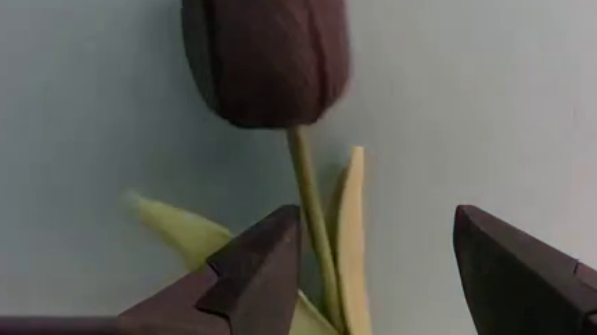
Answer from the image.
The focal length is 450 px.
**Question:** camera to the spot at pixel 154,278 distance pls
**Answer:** 12.0 centimeters.

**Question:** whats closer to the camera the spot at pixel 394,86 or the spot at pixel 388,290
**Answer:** The spot at pixel 394,86.

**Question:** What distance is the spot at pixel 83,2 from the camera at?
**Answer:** 9.7 centimeters.

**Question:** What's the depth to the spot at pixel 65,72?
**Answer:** 10.0 centimeters.

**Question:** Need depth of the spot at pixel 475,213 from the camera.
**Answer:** 9.6 centimeters.

